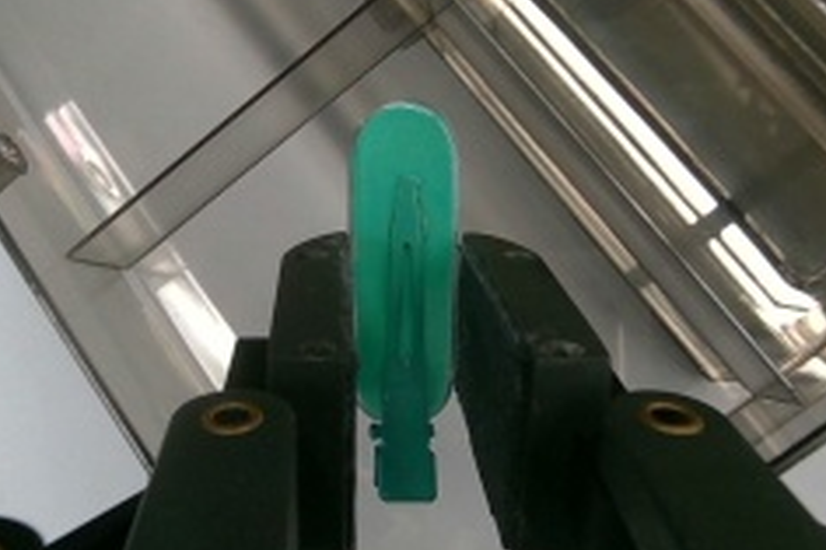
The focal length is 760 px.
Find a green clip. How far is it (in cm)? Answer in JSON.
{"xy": [404, 176], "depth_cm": 9.6}
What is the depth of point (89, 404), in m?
0.19
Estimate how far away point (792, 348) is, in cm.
16.4
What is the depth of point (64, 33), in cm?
20.9
